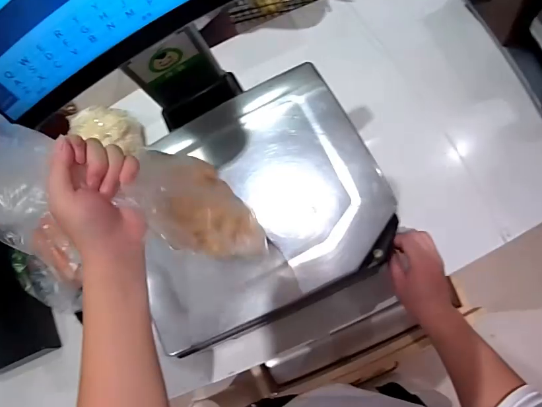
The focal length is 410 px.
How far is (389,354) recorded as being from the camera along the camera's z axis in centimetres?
66.7

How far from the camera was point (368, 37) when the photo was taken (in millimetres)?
729

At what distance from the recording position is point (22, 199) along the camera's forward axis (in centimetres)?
30.0

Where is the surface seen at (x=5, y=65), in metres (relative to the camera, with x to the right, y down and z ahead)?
(-0.280, -0.159, 0.353)

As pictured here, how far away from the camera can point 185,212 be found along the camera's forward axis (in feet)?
1.407

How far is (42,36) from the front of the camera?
0.350m

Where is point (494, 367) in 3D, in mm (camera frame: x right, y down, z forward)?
(272, 187, 406)

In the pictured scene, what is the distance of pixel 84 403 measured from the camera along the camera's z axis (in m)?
0.318

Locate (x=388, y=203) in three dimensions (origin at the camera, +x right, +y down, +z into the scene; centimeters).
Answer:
(14.9, -0.2, 50.3)

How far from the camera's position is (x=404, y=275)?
0.497 m

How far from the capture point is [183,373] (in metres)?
0.633

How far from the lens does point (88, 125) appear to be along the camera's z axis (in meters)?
0.673
